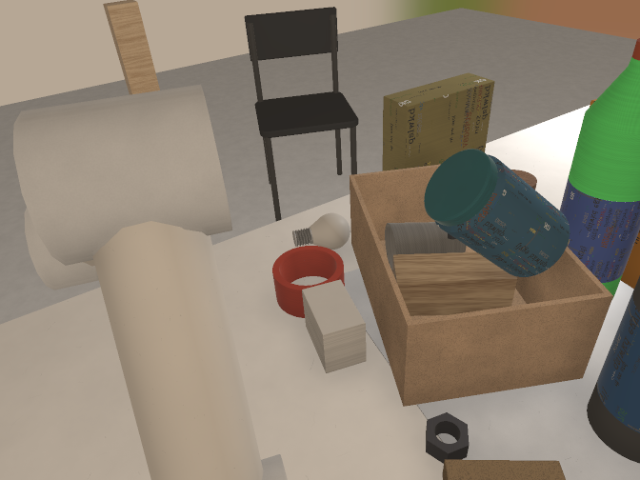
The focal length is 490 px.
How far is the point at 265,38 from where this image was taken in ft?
7.43

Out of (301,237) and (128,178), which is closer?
(128,178)

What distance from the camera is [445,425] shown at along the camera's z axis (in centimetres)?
48.3

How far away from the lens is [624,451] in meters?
0.46

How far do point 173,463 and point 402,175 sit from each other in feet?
1.70

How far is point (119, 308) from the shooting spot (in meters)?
0.26

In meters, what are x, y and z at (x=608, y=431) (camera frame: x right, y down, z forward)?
(0.272, 0.181, 0.462)

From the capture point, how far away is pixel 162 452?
0.886 ft

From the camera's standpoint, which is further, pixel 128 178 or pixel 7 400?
pixel 7 400

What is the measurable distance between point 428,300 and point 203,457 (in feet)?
1.29

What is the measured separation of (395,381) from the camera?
1.784 ft

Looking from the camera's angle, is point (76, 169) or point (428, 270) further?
point (428, 270)

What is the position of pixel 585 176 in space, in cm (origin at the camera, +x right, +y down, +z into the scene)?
(29.4, -7.0, 54.2)

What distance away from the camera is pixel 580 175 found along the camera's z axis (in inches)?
21.58

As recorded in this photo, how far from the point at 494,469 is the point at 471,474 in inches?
0.84

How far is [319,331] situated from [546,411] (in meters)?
0.25

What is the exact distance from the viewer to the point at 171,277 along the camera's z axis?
0.26 metres
